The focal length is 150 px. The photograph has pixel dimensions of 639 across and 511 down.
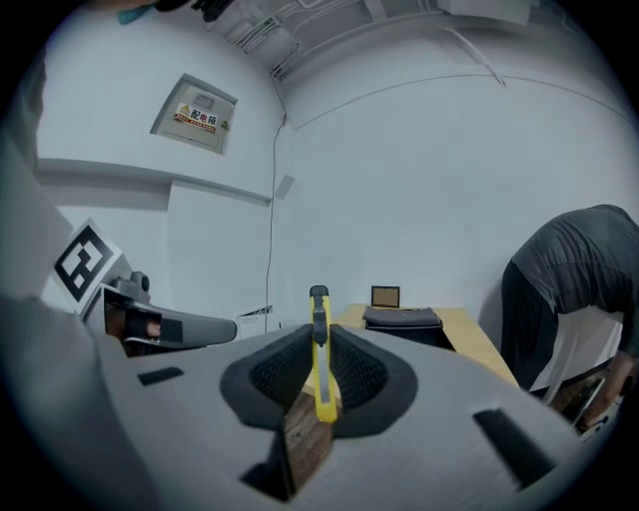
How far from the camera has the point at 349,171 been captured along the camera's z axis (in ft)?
2.784

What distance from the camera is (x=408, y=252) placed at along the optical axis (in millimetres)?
690

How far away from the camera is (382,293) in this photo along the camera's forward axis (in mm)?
754

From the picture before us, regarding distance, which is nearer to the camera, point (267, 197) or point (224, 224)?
point (224, 224)

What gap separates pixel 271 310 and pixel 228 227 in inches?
26.21

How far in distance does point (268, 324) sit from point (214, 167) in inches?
40.75

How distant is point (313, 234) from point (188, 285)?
0.796m

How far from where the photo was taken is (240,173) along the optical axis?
843 millimetres

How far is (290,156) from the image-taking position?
1.047m

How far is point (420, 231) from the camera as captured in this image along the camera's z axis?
2.154 ft

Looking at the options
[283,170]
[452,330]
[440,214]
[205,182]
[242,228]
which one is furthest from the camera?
[283,170]

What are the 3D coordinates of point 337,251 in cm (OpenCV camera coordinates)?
(10.6, -0.6, 90.3)

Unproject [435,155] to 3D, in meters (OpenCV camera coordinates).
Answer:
(0.596, -0.501, 0.585)

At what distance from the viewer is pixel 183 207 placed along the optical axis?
615 mm

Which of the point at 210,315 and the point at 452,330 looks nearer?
the point at 452,330

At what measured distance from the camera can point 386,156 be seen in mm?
725

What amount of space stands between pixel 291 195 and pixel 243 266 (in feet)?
2.073

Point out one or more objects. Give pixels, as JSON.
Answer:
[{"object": "knife", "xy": [319, 351]}]
